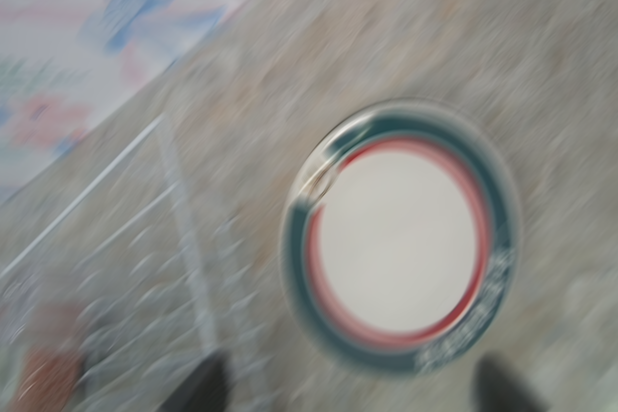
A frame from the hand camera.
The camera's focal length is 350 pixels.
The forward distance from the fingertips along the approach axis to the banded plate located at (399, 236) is 15.1 cm.
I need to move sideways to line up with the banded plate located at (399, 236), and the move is 3.9 cm to the right.
